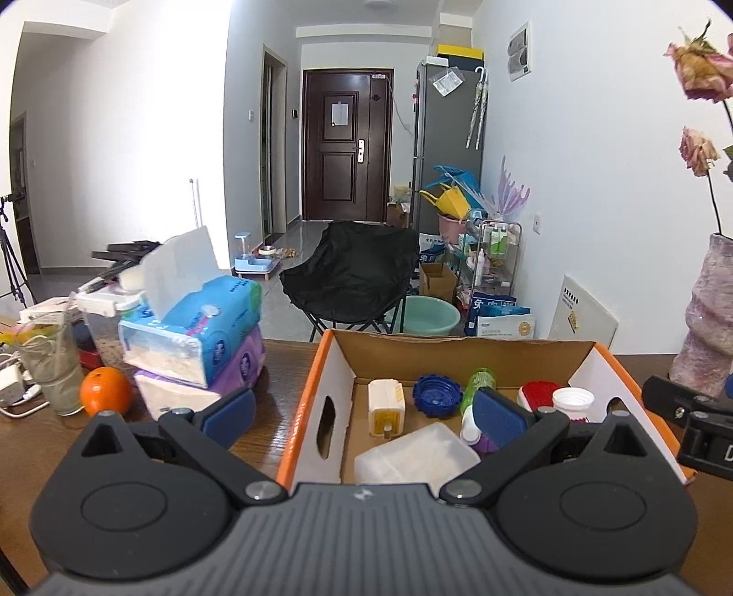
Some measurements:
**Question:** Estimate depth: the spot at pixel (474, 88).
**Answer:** ~225.4 centimetres

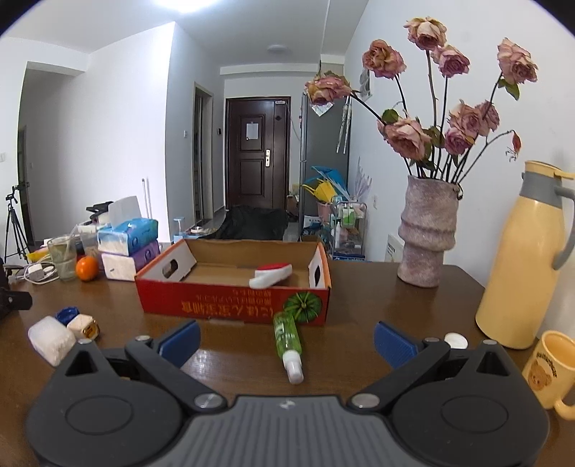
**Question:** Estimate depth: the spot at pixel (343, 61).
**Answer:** ~285.6 centimetres

